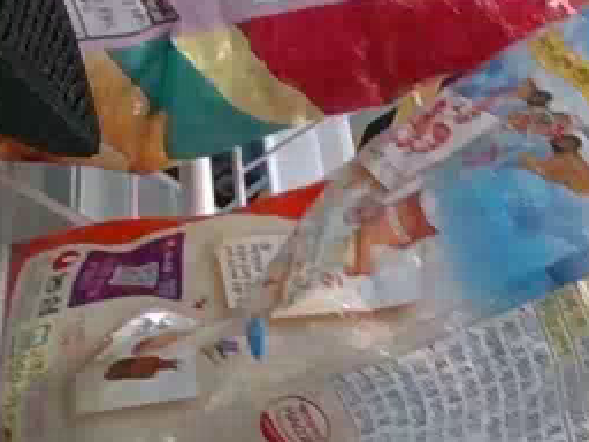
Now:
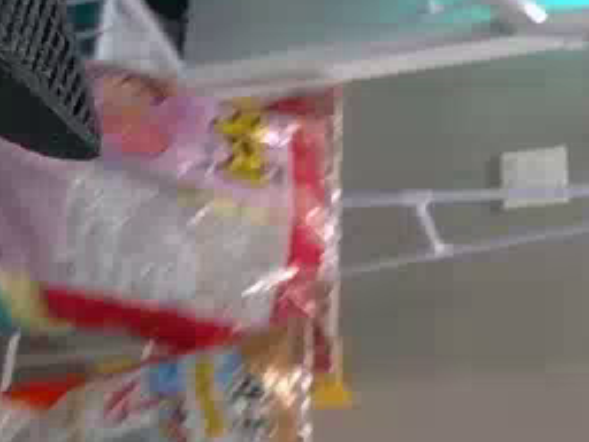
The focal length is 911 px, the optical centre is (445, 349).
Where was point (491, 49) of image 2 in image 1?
out of view
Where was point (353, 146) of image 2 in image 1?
hidden
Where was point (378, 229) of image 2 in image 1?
out of view
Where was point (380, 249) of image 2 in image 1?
out of view
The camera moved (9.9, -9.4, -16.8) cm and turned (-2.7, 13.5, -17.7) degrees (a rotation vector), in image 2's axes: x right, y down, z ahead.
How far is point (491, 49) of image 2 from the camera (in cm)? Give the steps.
Same point in image 1: out of view, so can't triangulate
Depth by eye: about 50.0 cm
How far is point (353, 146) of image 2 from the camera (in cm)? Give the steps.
Same point in image 1: hidden, so can't triangulate
Depth by eye: about 177.8 cm
